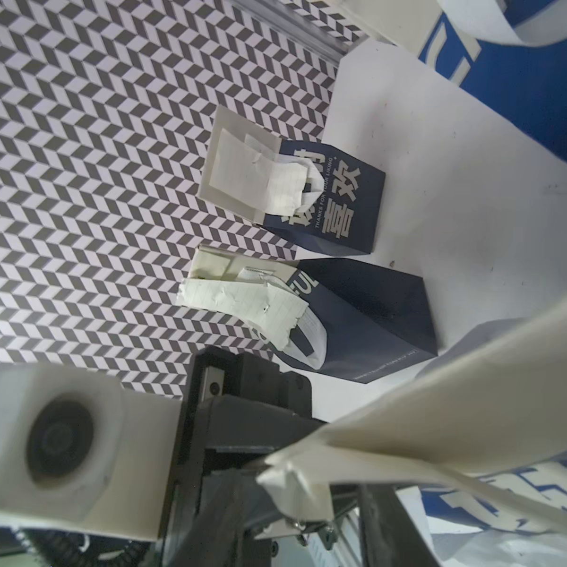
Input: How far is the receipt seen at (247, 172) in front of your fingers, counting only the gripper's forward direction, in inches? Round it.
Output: 14
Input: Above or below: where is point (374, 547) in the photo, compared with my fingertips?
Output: Below.
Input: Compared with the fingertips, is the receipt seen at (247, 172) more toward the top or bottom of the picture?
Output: Top.
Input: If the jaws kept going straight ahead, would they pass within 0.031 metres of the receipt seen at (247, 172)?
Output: Nope.
